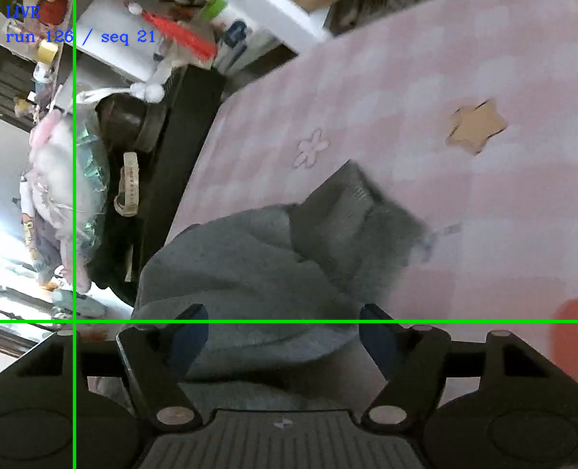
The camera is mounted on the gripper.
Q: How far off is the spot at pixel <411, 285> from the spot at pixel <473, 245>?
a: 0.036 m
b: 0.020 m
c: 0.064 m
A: a
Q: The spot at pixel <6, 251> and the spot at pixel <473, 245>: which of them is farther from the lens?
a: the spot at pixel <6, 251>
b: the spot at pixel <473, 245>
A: a
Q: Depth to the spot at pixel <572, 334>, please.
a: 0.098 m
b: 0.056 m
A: a
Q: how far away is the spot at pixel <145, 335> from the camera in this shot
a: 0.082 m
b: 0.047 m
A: a
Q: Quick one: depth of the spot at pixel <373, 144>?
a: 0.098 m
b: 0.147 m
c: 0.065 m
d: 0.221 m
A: d
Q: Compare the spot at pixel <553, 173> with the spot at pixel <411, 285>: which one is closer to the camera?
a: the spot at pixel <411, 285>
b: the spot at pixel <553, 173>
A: b
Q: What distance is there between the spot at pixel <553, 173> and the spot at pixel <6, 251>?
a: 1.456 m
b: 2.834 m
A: b
